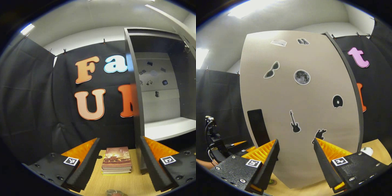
the spot at pixel (57, 55) further from lens than the spot at pixel (102, 75)
Answer in JSON.
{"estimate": true}

Could you check if the bare white shelf at (173, 128) is closer to the camera than 60 cm? Answer in JSON.
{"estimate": true}

Depth check: which is nearer the camera, the spot at pixel (170, 98) or the spot at pixel (90, 74)? Answer in JSON.
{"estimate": "spot at pixel (170, 98)"}

Depth-wise, how much farther is the spot at pixel (64, 139) than the spot at pixel (147, 114)? Give it in centimeters. Answer in JSON.
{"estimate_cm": 29.2}

In this photo, does the spot at pixel (169, 71) lie less than 90 cm from the point the shot was taken from? Answer in JSON.
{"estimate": true}

How far is the spot at pixel (147, 114) from the bare white shelf at (173, 128)? Give it in centimeters. Answer in JSON.
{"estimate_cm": 22.9}

